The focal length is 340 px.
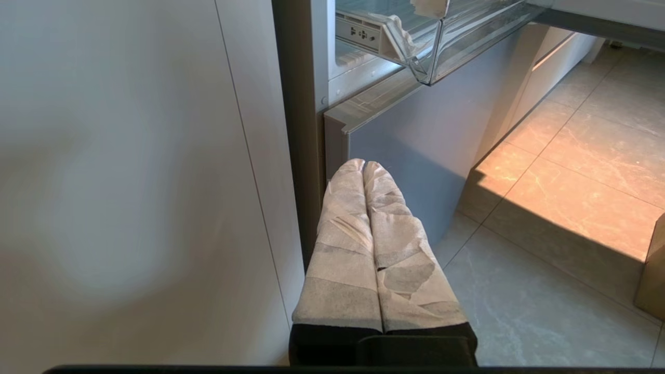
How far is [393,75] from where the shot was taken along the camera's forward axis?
21.45 inches

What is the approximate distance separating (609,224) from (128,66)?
1620mm

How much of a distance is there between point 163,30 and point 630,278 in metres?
1.500

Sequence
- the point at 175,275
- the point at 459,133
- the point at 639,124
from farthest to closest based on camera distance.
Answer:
the point at 639,124, the point at 459,133, the point at 175,275

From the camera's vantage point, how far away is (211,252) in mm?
468

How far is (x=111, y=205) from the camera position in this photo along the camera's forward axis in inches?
12.87

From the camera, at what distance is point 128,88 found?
286mm

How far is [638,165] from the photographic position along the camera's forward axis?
152.2cm

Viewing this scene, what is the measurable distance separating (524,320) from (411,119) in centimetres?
85.8

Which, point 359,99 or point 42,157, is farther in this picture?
point 359,99

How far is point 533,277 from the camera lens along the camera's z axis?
1.145m

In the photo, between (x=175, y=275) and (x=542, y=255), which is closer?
(x=175, y=275)

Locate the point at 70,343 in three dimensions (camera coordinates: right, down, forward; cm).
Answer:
(-28.5, 16.7, 36.7)

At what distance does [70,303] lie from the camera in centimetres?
34.4

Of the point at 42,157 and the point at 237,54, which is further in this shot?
the point at 237,54

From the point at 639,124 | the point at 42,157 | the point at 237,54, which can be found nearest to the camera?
the point at 42,157

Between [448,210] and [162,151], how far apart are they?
0.929 meters

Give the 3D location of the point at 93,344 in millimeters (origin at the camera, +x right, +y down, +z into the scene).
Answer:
(-278, 180, 392)

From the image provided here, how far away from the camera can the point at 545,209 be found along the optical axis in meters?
1.356

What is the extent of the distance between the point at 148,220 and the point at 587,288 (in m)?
1.320

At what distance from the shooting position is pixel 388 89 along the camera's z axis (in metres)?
0.511

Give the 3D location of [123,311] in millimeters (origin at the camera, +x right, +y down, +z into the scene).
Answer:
(-248, 145, 401)

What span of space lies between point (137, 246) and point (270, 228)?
20.9 centimetres
